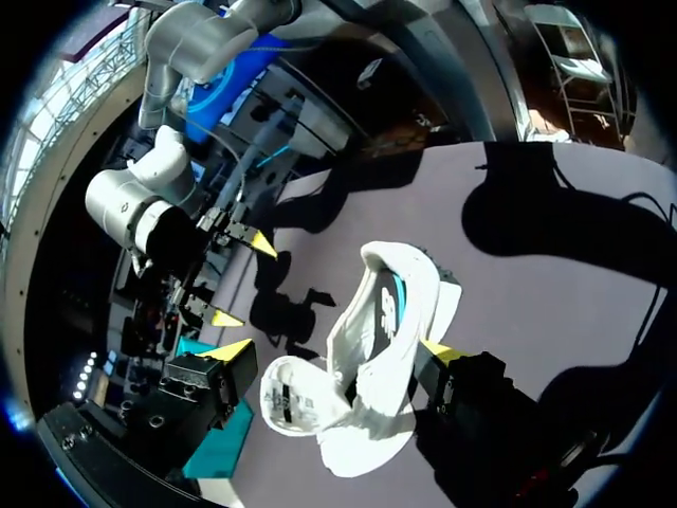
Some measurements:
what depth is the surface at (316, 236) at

49.2cm

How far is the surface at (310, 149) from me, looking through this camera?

202.5cm

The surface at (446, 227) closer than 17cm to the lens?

no

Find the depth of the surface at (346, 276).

38.0cm

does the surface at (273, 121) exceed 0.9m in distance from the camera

yes

